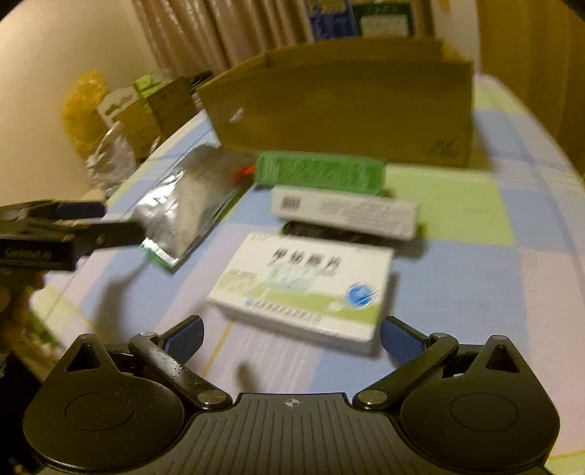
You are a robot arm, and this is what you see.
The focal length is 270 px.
[request] How wide should I open the fingers to get around the white carton located at (343, 210) in cm? Format: JSON
[reply] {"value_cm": 2.9}
[request] Report the point-to-point distance between the flat white medicine box located at (303, 288) and the white carton located at (343, 210). Report lengths in cm. Format: JSON
[reply] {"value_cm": 7.3}
[request] Which one is more in the foreground, the open brown cardboard box located at (350, 109) or the green carton located at (322, 172)? Format: JSON
[reply] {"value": "green carton"}
[request] In this picture, how far from the camera is the silver foil pouch located at (186, 204) in cm? Format: JSON
[reply] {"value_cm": 26.0}
